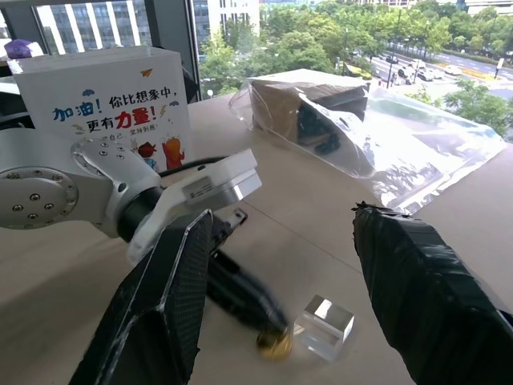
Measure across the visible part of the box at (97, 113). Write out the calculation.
True size ≈ 15.7 cm
Edge pixels: (33, 121), (186, 104)
Apparent size = sqrt((186 - 33)^2 + (121 - 104)^2) = 154 px
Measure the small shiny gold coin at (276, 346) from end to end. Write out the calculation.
True size ≈ 2.2 cm
Edge pixels: (257, 346), (291, 346)
Apparent size = 291 - 257 = 34 px
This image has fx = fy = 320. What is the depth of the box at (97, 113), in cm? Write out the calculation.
Depth = focal length * true size / apparent size = 320 * 15.7 / 154 = 32.6 cm
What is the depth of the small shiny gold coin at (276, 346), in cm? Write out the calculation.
Depth = focal length * true size / apparent size = 320 * 2.2 / 34 = 20.7 cm
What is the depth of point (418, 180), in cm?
35.4
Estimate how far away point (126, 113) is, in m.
0.34
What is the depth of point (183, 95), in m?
0.38
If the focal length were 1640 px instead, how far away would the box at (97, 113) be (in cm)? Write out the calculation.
Depth = focal length * true size / apparent size = 1640 * 15.7 / 154 = 167.2 cm
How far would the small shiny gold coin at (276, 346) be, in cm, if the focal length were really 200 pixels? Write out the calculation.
Depth = focal length * true size / apparent size = 200 * 2.2 / 34 = 12.9 cm
